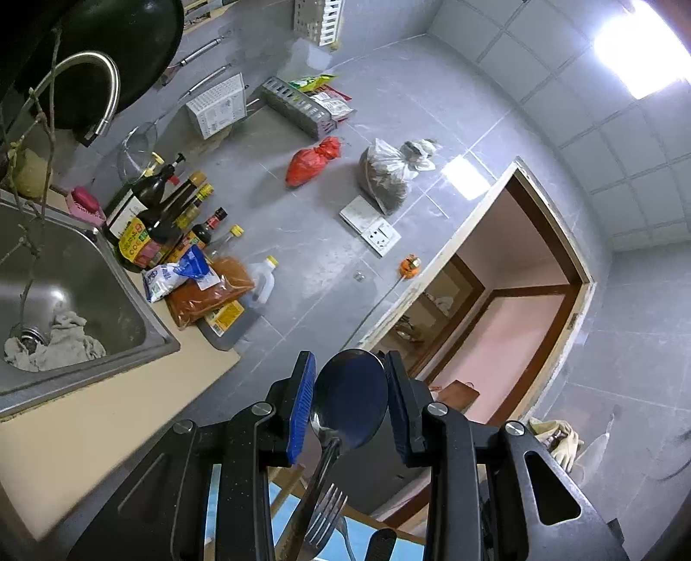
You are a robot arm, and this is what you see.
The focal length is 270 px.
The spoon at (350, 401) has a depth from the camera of 10 centimetres.
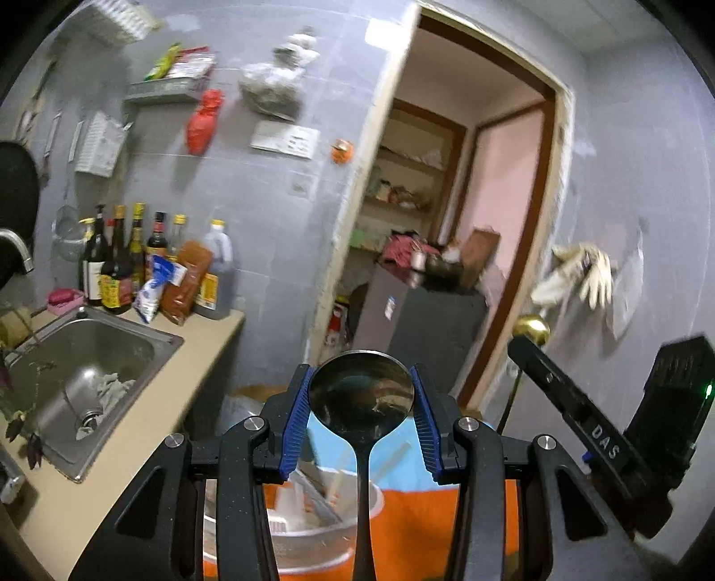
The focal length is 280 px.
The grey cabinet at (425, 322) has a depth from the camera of 126 centimetres.
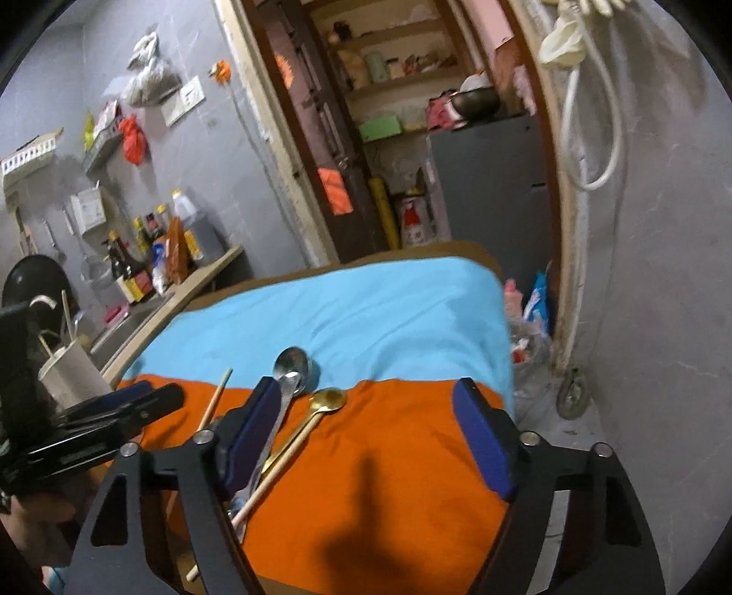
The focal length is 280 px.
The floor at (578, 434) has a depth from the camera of 66 centimetres.
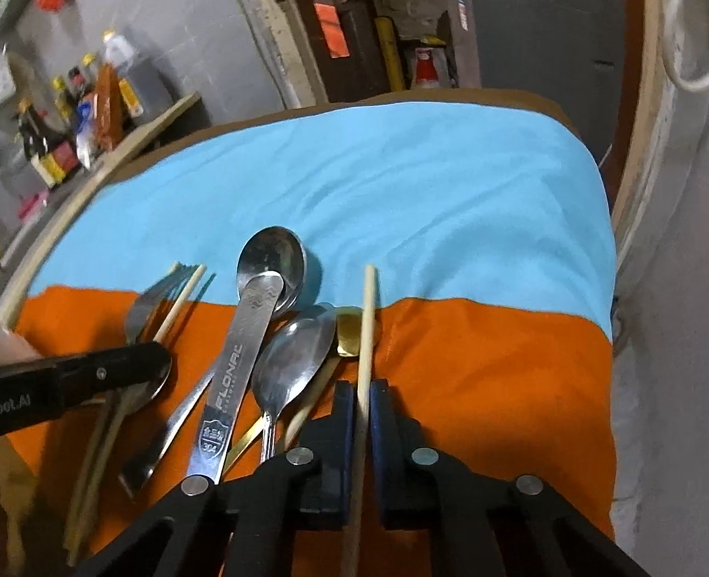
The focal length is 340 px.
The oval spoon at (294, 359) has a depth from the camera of 13 centimetres.
